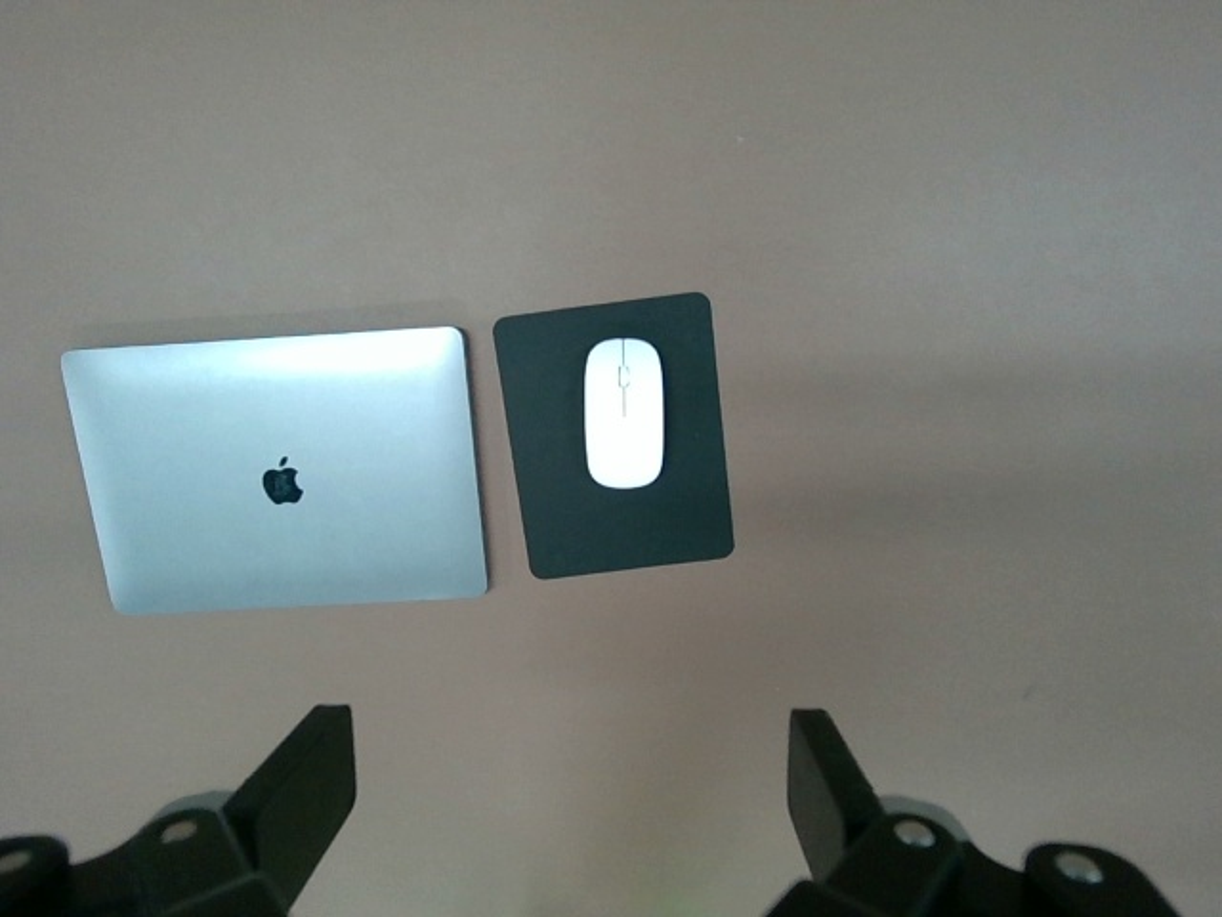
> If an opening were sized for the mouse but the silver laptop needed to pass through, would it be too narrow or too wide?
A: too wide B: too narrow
B
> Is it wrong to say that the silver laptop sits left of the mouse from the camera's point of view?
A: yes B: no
B
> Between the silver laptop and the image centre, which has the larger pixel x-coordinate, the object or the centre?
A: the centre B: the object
A
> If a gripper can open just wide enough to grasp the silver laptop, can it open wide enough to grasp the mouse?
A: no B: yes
B
